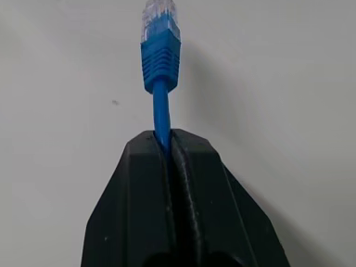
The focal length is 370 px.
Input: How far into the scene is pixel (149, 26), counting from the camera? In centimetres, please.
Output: Around 12.1 cm.
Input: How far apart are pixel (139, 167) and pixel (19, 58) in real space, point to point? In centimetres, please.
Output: Around 13.9 cm.
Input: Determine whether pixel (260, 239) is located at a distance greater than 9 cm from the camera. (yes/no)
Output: No.
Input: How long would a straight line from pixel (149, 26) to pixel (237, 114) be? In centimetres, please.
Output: Around 4.9 cm.
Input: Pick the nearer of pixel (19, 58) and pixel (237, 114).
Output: Pixel (237, 114).
